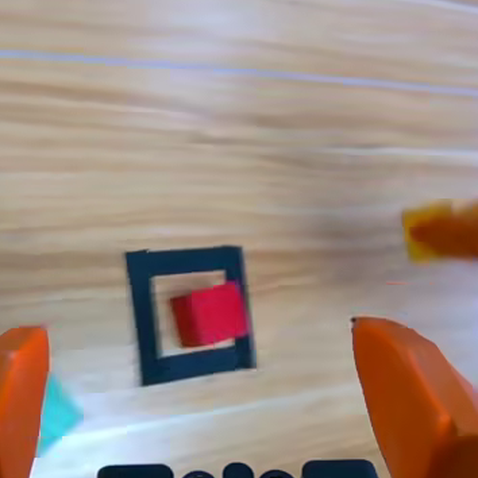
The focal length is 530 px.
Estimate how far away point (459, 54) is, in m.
0.559
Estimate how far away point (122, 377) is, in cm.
39.7
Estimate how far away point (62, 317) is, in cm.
38.6
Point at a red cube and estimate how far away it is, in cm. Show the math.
Position in the image: (211, 316)
Edge pixels: (175, 325), (244, 306)
Size in the image = √((244 - 175)² + (325 - 306)²) = 72 px
Real size ≈ 5.5 cm
Distance from the camera = focal length · real size / size in the image = 530 · 5.5 / 72 = 40.5 cm
